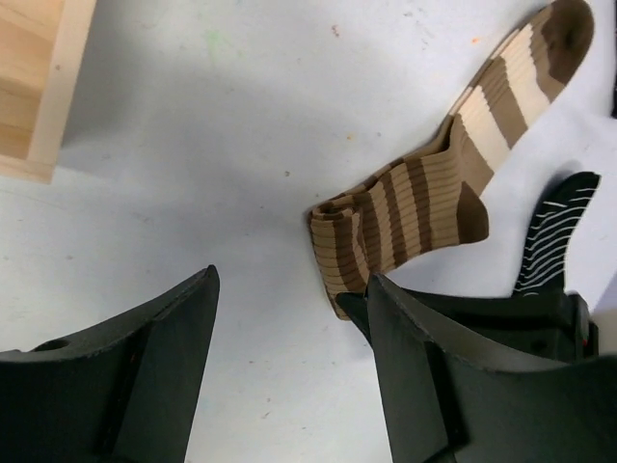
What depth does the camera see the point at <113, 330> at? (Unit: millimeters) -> 85 mm, roughly.
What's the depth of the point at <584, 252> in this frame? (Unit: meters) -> Approximately 0.461 m.
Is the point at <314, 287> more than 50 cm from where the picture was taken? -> Nope
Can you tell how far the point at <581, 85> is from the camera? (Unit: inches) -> About 12.4 in from the camera.
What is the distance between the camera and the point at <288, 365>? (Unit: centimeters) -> It's roughly 26.6 cm from the lens.
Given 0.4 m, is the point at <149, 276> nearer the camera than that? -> Yep
